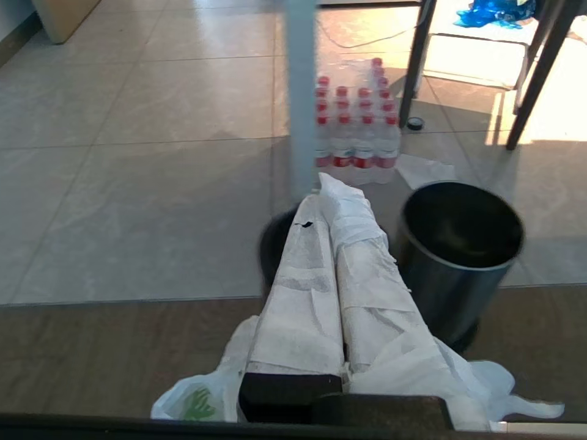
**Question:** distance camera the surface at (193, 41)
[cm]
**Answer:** 186.6

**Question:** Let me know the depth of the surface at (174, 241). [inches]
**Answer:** 40.4

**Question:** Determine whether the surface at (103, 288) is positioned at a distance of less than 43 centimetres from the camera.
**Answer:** no

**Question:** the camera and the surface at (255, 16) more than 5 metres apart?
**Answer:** no

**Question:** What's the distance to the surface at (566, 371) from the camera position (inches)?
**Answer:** 30.9

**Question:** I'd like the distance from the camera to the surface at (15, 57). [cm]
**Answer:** 180.8

